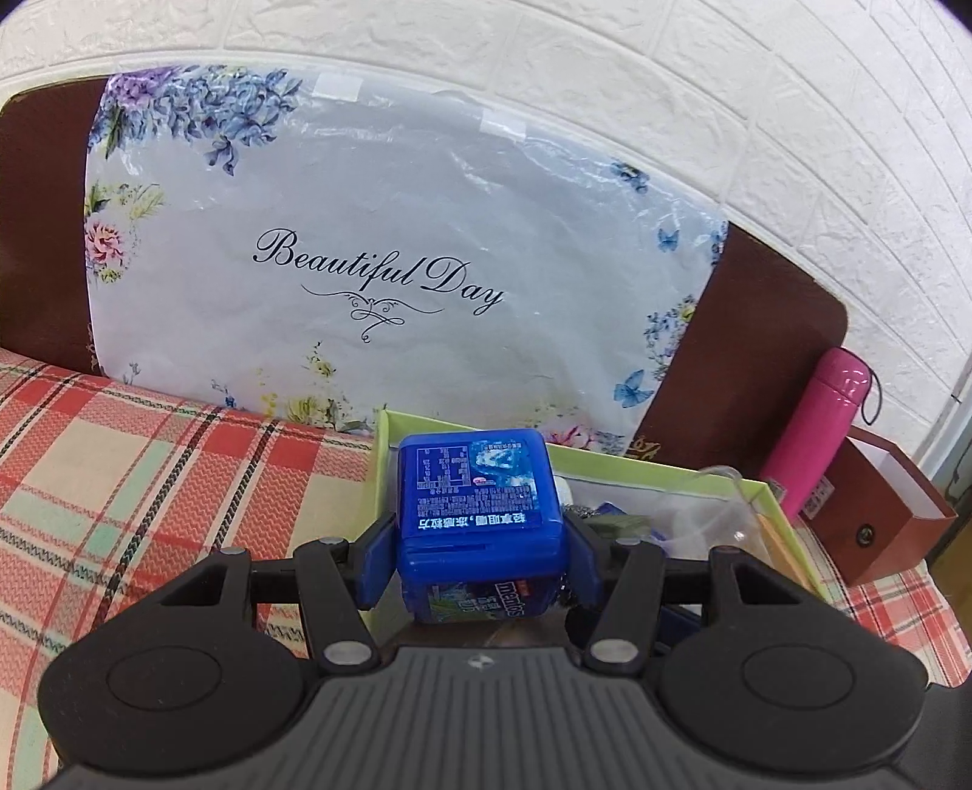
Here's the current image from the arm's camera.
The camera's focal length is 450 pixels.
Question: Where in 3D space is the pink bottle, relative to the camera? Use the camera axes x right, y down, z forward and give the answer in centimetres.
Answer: (34.4, -2.2, 33.2)

